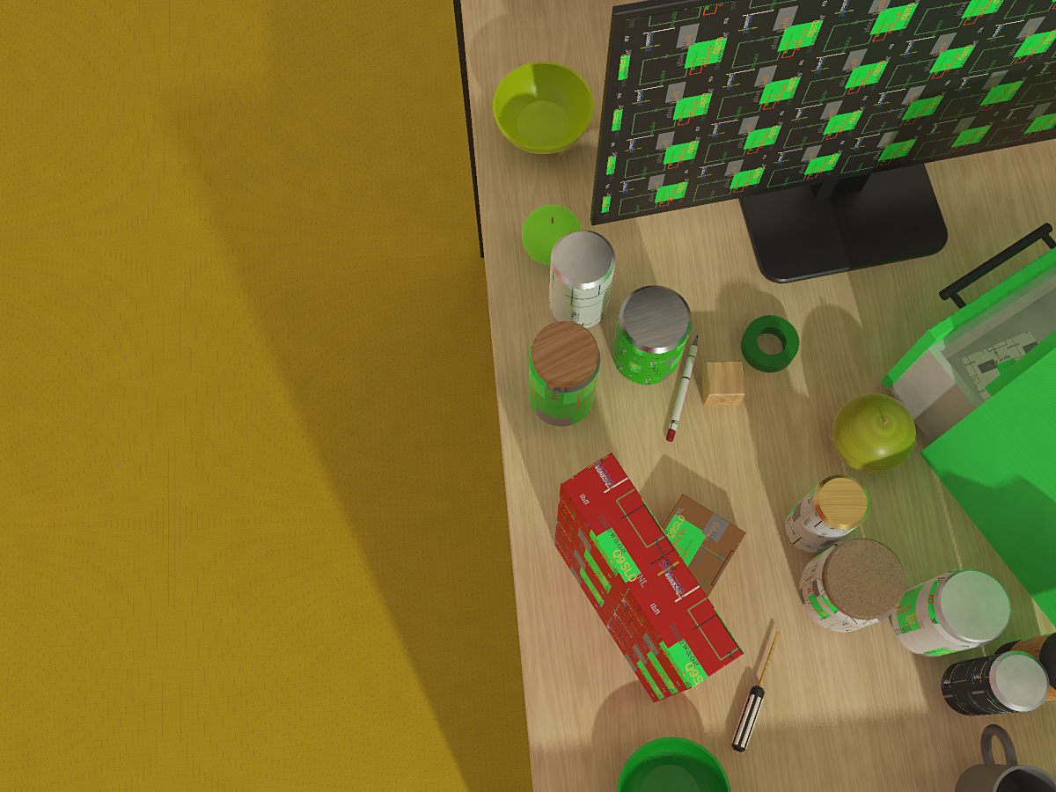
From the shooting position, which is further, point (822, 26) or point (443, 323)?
point (443, 323)

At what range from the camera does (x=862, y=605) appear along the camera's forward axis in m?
1.053

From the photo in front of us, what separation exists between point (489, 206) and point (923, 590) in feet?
2.049

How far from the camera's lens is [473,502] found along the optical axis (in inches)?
81.39

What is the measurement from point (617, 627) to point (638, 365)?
274mm

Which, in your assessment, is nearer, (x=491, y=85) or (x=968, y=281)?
(x=968, y=281)

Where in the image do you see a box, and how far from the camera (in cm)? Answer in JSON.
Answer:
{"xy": [639, 583], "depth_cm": 87.6}

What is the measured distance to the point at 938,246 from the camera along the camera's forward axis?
1262 millimetres

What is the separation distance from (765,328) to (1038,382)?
342 mm

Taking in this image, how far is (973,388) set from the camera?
1210 millimetres

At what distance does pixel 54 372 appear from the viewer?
214.8cm

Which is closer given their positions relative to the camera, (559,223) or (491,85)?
(559,223)

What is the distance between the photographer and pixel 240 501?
2.071 metres

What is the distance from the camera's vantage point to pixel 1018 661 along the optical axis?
1.004 meters

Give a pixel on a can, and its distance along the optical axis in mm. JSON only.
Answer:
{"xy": [650, 334], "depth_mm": 1125}

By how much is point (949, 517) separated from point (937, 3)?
527 millimetres

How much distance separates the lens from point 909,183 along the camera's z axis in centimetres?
128.6

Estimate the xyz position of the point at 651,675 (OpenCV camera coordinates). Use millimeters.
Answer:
(113, 255, 1025)

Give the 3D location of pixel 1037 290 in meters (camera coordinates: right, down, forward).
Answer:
(0.525, -0.108, 1.154)
